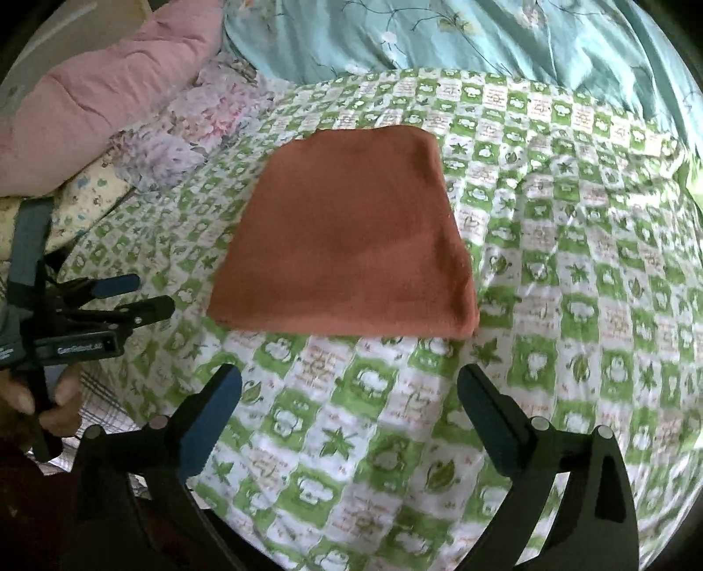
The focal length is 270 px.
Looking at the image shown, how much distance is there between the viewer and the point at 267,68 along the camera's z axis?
495mm

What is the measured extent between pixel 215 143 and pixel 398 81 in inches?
16.22

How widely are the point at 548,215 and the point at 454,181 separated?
121mm

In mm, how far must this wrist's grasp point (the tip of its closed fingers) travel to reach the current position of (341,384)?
78

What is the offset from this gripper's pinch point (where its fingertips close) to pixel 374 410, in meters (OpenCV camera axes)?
(0.018, 0.052, 0.053)

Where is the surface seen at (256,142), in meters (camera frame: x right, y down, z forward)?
(-0.192, -0.304, 0.479)

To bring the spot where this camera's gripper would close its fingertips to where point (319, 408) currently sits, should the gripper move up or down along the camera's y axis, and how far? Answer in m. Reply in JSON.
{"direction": "down", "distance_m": 0.054}

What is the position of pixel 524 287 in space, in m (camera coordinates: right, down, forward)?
(0.154, -0.001, 0.200)

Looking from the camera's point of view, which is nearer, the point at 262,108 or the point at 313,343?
the point at 313,343

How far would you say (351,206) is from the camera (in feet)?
0.801

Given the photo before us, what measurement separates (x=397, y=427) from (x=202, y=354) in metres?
0.184

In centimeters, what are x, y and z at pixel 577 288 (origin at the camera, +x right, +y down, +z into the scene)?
(20.0, -0.1, 17.4)

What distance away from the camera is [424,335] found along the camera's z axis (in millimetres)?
189

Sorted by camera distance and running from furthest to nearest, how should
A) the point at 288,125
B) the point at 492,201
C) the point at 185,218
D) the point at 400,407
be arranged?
the point at 288,125, the point at 185,218, the point at 492,201, the point at 400,407

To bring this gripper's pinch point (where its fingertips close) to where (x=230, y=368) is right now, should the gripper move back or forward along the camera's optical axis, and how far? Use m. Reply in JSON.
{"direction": "back", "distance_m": 0.032}

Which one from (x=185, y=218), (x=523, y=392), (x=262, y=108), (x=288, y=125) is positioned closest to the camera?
(x=523, y=392)

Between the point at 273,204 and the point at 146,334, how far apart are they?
0.226 m

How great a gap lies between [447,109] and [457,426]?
0.431 metres

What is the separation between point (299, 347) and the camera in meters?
0.222

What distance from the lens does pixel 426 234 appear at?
0.688 feet

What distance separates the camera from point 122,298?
32.6cm

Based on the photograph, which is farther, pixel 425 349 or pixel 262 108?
pixel 262 108

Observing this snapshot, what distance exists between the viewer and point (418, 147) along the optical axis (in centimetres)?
27.2

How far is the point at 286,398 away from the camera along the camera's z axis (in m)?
0.198

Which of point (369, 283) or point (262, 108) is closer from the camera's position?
point (369, 283)

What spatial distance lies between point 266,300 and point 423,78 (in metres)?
0.460

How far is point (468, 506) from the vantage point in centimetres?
11.5
